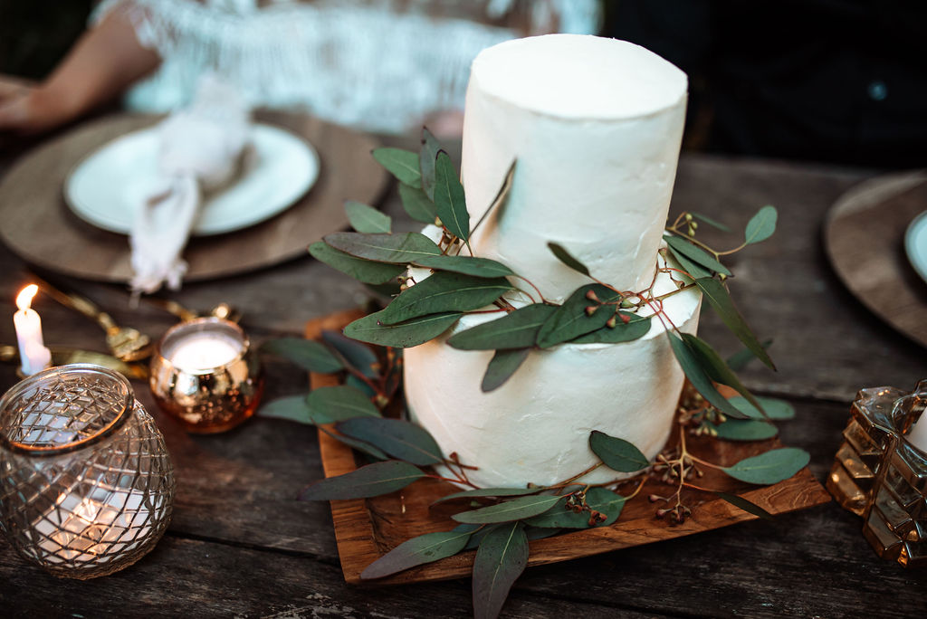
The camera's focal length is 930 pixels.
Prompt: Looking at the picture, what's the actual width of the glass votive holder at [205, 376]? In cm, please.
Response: approximately 6.8 cm

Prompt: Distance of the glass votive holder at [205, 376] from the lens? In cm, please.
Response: approximately 56.8 cm

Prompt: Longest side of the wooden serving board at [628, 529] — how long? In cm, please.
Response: approximately 28.4 cm

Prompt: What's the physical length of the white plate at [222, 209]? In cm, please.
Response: approximately 22.1 cm

